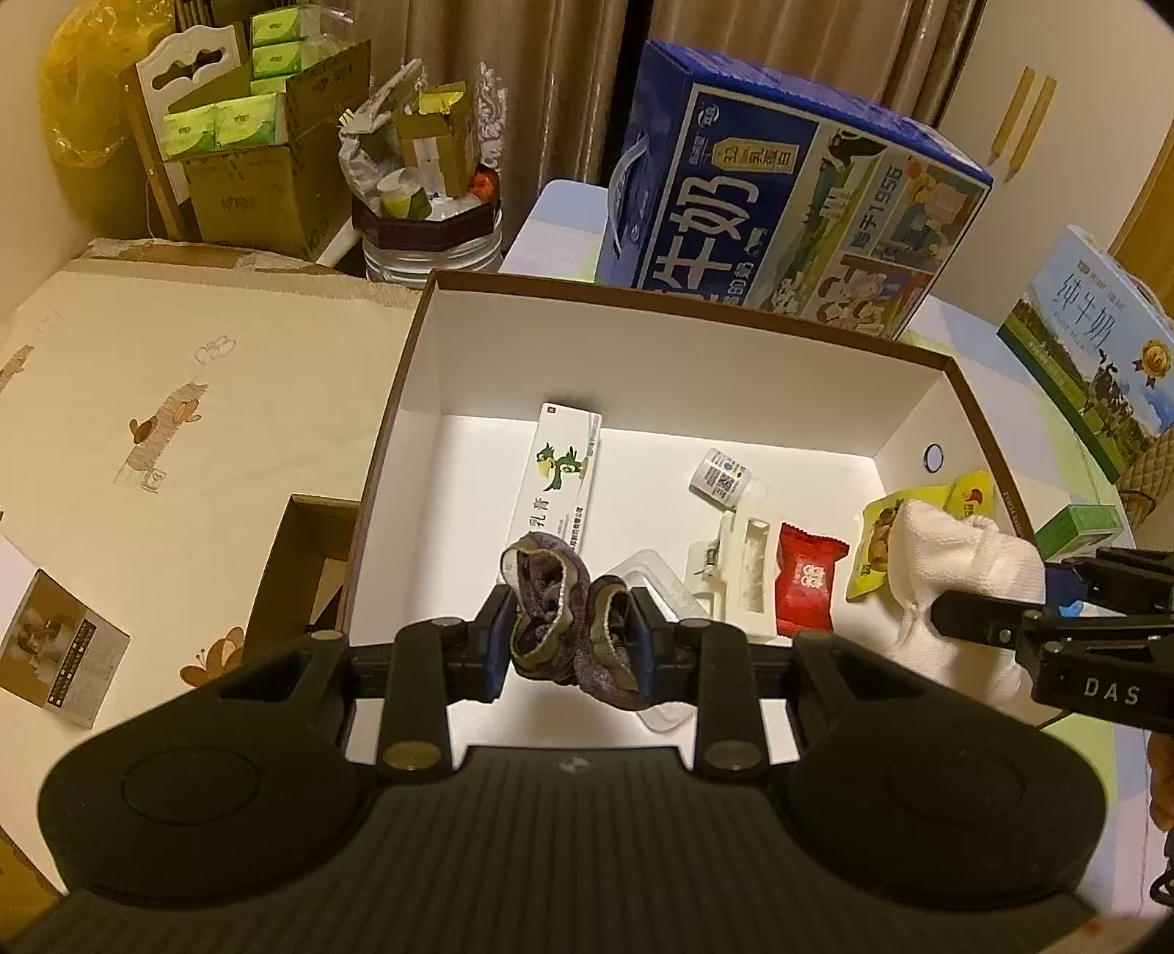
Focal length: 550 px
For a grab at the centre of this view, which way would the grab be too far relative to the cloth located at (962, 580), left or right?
left
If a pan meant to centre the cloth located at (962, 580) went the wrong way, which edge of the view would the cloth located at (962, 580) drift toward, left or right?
right
